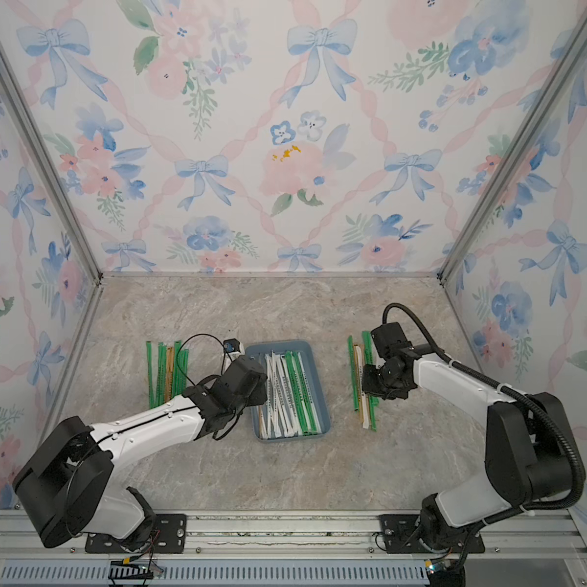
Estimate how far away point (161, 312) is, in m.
1.135
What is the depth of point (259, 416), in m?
0.918
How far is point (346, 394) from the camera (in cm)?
96.6
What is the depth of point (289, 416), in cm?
91.4
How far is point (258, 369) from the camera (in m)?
0.683
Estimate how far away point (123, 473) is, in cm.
83.9
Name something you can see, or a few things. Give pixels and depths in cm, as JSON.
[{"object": "green wrapped straw in tray", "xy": [293, 365], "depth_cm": 100.5}]
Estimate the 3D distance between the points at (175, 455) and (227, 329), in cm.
38.4
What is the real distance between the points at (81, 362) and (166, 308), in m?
0.286
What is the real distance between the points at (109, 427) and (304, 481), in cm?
51.6
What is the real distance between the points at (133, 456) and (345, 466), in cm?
54.8
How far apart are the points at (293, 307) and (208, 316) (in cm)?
26.9
